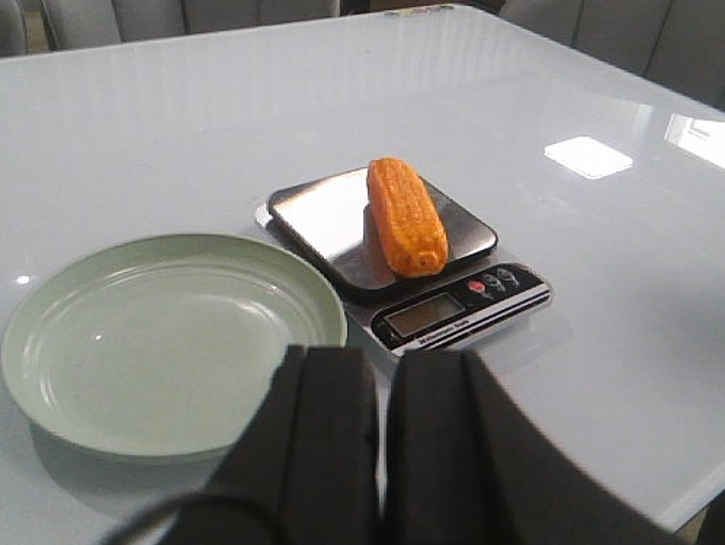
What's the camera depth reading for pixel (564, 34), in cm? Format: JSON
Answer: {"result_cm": 112.7}
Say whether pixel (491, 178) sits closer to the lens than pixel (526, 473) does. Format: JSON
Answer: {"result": false}
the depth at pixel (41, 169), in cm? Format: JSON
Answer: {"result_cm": 63.7}
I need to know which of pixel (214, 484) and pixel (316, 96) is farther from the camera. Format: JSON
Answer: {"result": "pixel (316, 96)"}
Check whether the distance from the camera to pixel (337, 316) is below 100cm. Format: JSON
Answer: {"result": true}
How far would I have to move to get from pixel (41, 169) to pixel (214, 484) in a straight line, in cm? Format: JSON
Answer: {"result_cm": 62.8}
